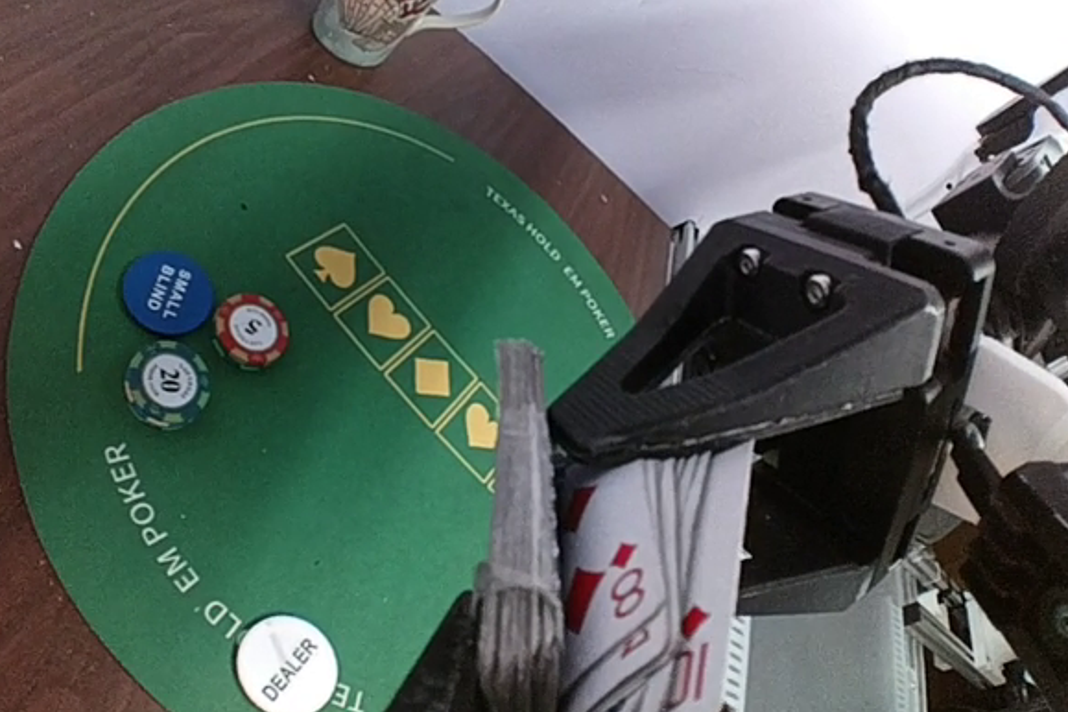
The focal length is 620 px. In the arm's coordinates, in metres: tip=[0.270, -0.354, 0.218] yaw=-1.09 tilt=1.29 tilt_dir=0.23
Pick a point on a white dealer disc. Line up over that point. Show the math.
White dealer disc: pixel (288, 668)
Going straight down, the gripper lands at: (252, 678)
Error right in the picture ≈ 0.015 m
Error up in the picture ≈ 0.009 m
Picture right, in the arm's axes = (cos(yaw), sin(yaw)) = (cos(-1.09), sin(-1.09)) = (0.462, -0.887)
Picture up, in the arm's axes = (-sin(yaw), cos(yaw)) = (0.887, 0.462)
Move = error right × picture right + error up × picture up = 0.015 × (0.462, -0.887) + 0.009 × (0.887, 0.462) = (0.015, -0.009) m
Target = tip + move = (0.270, -0.354) + (0.015, -0.009) = (0.285, -0.363) m
Length of the move = √(0.015² + (-0.009)²) = 0.017 m
Lined up before moving (within 0.02 m)? 0.017 < 0.02, so yes
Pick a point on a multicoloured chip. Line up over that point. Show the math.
Multicoloured chip: pixel (251, 334)
Going straight down, the gripper lands at: (252, 678)
Error right in the picture ≈ -0.047 m
Error up in the picture ≈ 0.159 m
Picture right, in the arm's axes = (cos(yaw), sin(yaw)) = (cos(-1.09), sin(-1.09)) = (0.462, -0.887)
Picture up, in the arm's axes = (-sin(yaw), cos(yaw)) = (0.887, 0.462)
Move = error right × picture right + error up × picture up = -0.047 × (0.462, -0.887) + 0.159 × (0.887, 0.462) = (0.119, 0.115) m
Target = tip + move = (0.270, -0.354) + (0.119, 0.115) = (0.389, -0.239) m
Length of the move = √(0.119² + 0.115²) = 0.165 m
Lined up before moving (within 0.02 m)? 0.165 ≥ 0.02, so no
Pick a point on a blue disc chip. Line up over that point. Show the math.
Blue disc chip: pixel (165, 284)
Going straight down, the gripper lands at: (252, 678)
Error right in the picture ≈ -0.099 m
Error up in the picture ≈ 0.165 m
Picture right, in the arm's axes = (cos(yaw), sin(yaw)) = (cos(-1.09), sin(-1.09)) = (0.462, -0.887)
Picture up, in the arm's axes = (-sin(yaw), cos(yaw)) = (0.887, 0.462)
Move = error right × picture right + error up × picture up = -0.099 × (0.462, -0.887) + 0.165 × (0.887, 0.462) = (0.101, 0.164) m
Target = tip + move = (0.270, -0.354) + (0.101, 0.164) = (0.371, -0.190) m
Length of the move = √(0.101² + 0.164²) = 0.193 m
Lined up before moving (within 0.02 m)? 0.193 ≥ 0.02, so no
